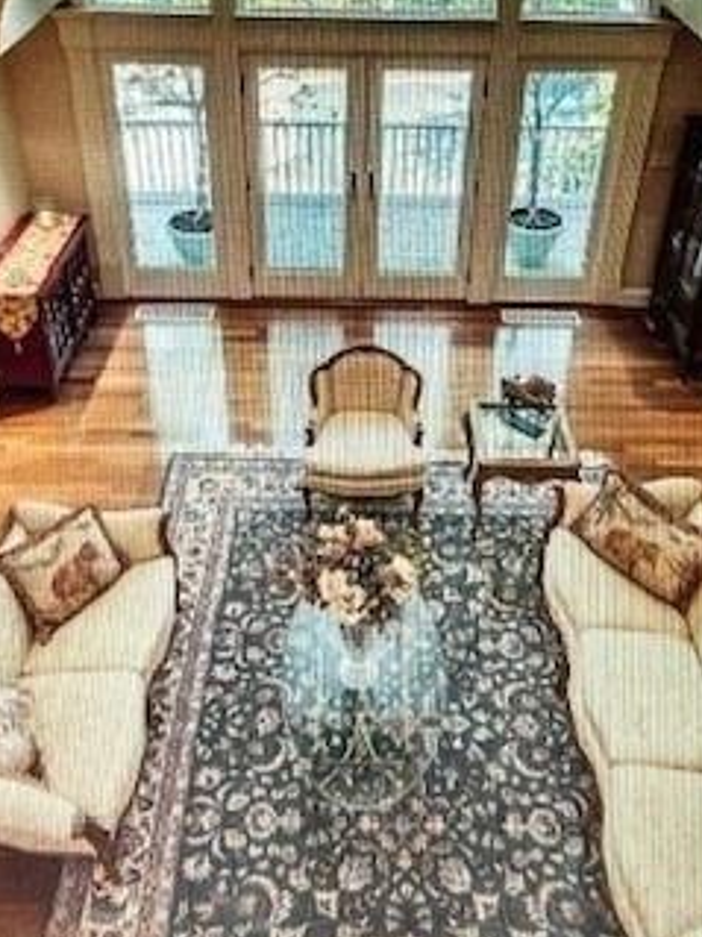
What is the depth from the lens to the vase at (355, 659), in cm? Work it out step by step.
Edges: (360, 627), (355, 692)
True size across the line of sight ≈ 30.4 cm
Apparent size = √((360 − 355)² + (692 − 627)²) = 65 px
Focal length ≈ 930 px
Distance = focal length × true size / apparent size = 930 × 30.4 / 65 = 435.0 cm
